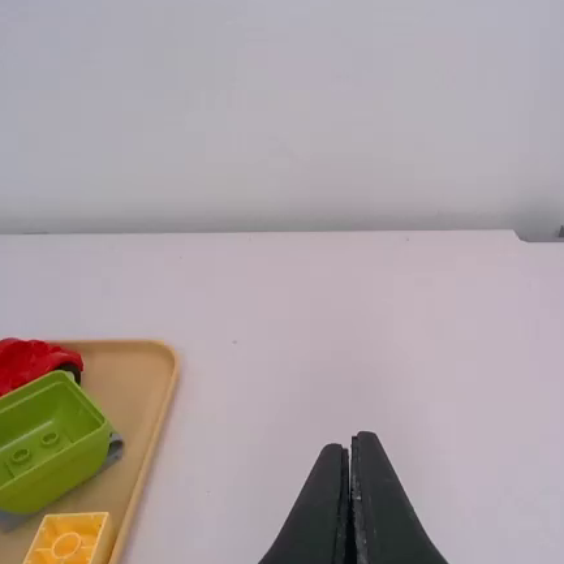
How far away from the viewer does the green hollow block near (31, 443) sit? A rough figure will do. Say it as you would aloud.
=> twenty-nine centimetres
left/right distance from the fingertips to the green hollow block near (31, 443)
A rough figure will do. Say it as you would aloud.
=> left by eighteen centimetres
